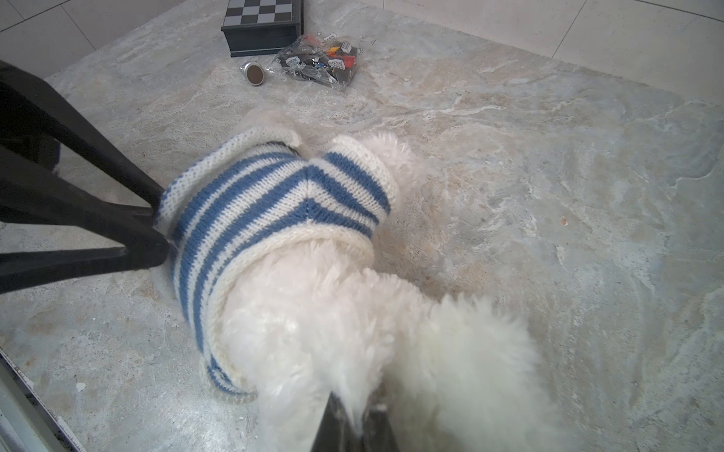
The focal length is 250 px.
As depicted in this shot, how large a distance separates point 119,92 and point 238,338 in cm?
49.4

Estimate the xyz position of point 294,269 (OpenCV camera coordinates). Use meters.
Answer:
(-0.023, 0.010, 0.109)

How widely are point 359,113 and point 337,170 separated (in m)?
0.271

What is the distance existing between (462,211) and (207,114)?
0.371 metres

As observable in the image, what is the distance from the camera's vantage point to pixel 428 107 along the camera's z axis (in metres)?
0.366

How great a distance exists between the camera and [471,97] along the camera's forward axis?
374mm

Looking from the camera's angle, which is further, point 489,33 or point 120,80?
point 489,33

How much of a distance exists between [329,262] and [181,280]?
0.075 m

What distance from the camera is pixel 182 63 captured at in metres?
0.429

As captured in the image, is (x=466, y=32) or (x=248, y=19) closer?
(x=248, y=19)

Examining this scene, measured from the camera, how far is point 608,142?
329 mm

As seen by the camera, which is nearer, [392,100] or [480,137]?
[480,137]

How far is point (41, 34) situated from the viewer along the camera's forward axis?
44.3 cm

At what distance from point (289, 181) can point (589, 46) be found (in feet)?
1.853

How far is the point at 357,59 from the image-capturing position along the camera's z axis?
422mm

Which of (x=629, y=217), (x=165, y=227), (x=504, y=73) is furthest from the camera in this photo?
(x=504, y=73)

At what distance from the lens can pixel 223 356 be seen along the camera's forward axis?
0.116 metres

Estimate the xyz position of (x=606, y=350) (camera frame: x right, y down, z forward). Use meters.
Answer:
(0.225, 0.087, 0.221)

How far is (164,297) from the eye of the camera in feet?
0.821

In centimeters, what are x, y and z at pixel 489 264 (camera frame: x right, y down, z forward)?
(14.3, 2.1, 25.9)

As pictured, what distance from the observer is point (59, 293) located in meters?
0.255

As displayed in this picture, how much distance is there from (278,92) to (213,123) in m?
0.104

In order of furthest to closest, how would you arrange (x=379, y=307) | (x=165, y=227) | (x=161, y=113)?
(x=161, y=113)
(x=165, y=227)
(x=379, y=307)
